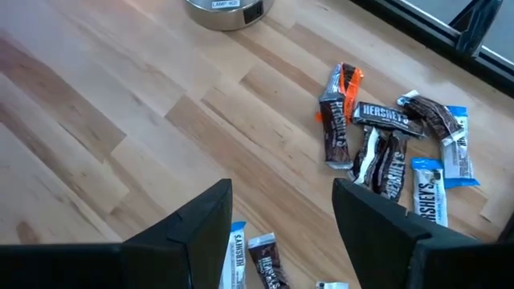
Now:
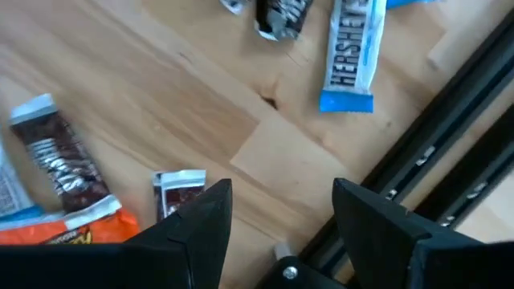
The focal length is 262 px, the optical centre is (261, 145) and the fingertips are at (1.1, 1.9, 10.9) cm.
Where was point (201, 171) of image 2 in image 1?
[345, 284]
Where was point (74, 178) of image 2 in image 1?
[276, 282]
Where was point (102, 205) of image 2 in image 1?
out of view
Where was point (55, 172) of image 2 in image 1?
[269, 277]
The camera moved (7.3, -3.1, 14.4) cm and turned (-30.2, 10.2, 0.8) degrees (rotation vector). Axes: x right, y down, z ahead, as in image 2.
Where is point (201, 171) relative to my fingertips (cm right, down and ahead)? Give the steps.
Same point in image 1: (345, 284)
Lens distortion: small
Corrected for the turn = (345, 284) rotated by (30.2, -10.2, -0.8) degrees = (289, 132)
Parallax in x = 289 - 201 = 88 px
Pixels from centre = 289 - 261 = 28 px
Depth = (focal length * move right - pixels from centre * move ahead) / parallax = (262 * 7.3 - 28 * 14.4) / 88 = (1912.6 - 403.2) / 88 = 1509.4 / 88 = 17.2 cm
Right of the camera = (x - centre x) * depth / focal length = (201 - 261) * 17.2 / 262 = -3.9 cm
Down from the camera = (y - centre y) * depth / focal length = (171 - 145) * 17.2 / 262 = 1.7 cm
Offset = (right, down, depth) - fingertips = (-3.9, 1.7, 17.2) - (1.1, 1.9, 10.9) = (-5.0, -0.2, 6.3) cm
Between the fingers? no
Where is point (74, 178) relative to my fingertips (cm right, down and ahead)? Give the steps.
Same point in image 1: (276, 282)
Lens distortion: small
Corrected for the turn = (276, 282) rotated by (30.2, -10.2, -0.8) degrees = (230, 133)
Parallax in x = 230 - 74 = 156 px
Pixels from centre = 230 - 261 = -31 px
Depth = (focal length * move right - pixels from centre * move ahead) / parallax = (262 * 7.3 - (-31) * 14.4) / 156 = (1912.6 - (-446.4)) / 156 = 2359 / 156 = 15.1 cm
Right of the camera ~ -11.0 cm
Down from the camera ~ 1.9 cm
Offset = (right, down, depth) - fingertips = (-11.0, 1.9, 15.1) - (1.1, 1.9, 10.9) = (-12.1, 0.0, 4.2) cm
Between the fingers? no
